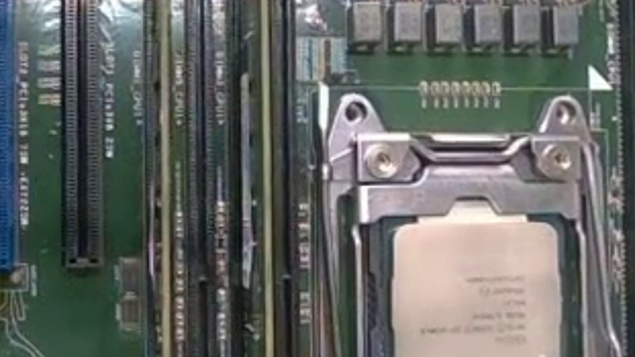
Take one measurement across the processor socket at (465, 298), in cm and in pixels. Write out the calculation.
Actual size ≈ 7.6 cm
Edge pixels: (317, 298), (609, 298)
Size in pixels = 609 - 317 = 292 px
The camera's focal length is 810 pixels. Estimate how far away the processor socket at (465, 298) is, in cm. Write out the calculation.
Depth = focal length * actual size / size in pixels = 810 * 7.6 / 292 = 21.1 cm
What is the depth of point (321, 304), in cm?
19.9
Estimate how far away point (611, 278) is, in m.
0.210
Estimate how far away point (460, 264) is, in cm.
19.8
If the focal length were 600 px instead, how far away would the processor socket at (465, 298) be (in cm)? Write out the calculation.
Depth = focal length * actual size / size in pixels = 600 * 7.6 / 292 = 15.6 cm
